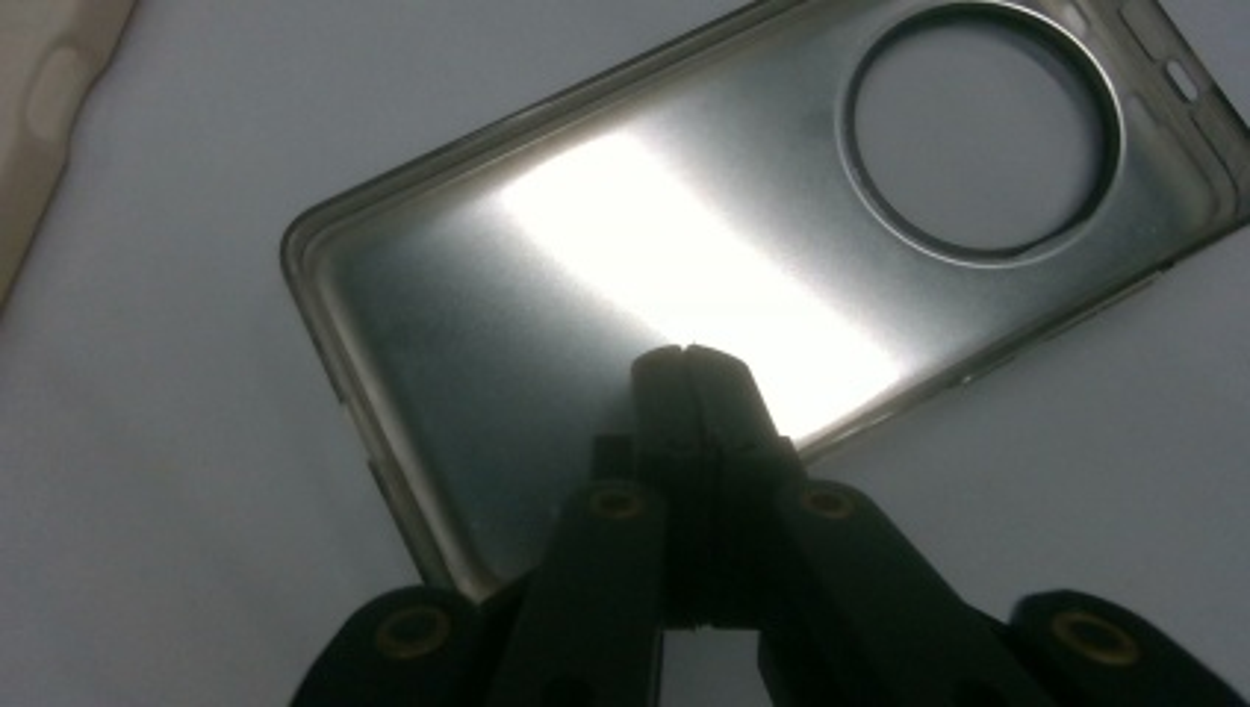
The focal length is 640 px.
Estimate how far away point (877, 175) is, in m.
0.13
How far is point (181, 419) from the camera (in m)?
0.12
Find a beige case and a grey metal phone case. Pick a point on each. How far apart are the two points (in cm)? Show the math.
Beige case: pixel (57, 33), depth ≈ 12.8 cm
Grey metal phone case: pixel (661, 213), depth ≈ 12.6 cm
Gap across the image ≈ 12.6 cm
Depth gap = 12.8 - 12.6 = 0.2 cm
Straight-line distance = sqrt(gap across the image^2 + depth gap^2) = sqrt(12.6^2 + 0.2^2) = 12.6 cm
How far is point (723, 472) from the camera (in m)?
0.07
